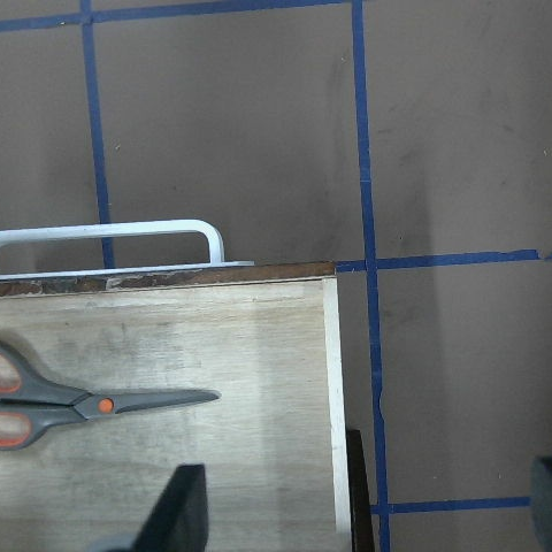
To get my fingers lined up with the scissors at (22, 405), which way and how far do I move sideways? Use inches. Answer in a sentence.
For the fingers to line up with the scissors at (22, 405), the hand should shift 9.3 in left.
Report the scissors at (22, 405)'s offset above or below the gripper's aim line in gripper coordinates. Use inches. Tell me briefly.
It's 2.3 in down.
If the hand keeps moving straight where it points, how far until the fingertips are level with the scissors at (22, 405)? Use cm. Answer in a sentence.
Only counting the approach direction, the scissors at (22, 405) is forward of the fingertip plane by 22.1 cm.
